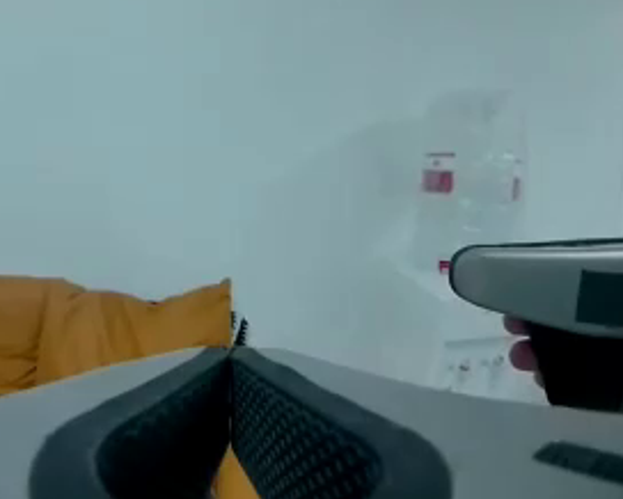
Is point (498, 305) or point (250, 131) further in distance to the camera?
point (250, 131)

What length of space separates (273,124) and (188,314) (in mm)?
561

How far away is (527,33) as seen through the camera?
109.0 centimetres

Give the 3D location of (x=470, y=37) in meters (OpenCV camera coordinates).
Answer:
(0.576, -0.683, 1.031)

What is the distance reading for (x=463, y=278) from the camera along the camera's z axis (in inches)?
6.10

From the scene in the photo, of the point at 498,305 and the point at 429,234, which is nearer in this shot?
the point at 498,305

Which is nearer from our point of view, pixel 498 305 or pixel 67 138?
pixel 498 305

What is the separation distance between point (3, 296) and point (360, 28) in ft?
4.225

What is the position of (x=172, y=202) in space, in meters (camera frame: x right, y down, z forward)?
(-0.379, -0.123, 0.893)

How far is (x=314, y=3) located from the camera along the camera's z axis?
88.1 cm

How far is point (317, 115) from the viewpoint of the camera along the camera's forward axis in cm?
94.8

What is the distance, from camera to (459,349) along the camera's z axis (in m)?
0.851

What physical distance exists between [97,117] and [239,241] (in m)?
0.544

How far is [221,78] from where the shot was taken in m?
0.858

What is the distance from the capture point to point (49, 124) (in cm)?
75.2

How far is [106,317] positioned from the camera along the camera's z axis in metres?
0.765

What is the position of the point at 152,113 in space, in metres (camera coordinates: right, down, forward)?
(-0.431, -0.372, 0.827)

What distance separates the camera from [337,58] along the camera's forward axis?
931 millimetres

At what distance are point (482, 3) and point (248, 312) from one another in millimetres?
1312

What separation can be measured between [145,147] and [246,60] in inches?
15.10

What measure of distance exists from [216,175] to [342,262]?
1.463 feet
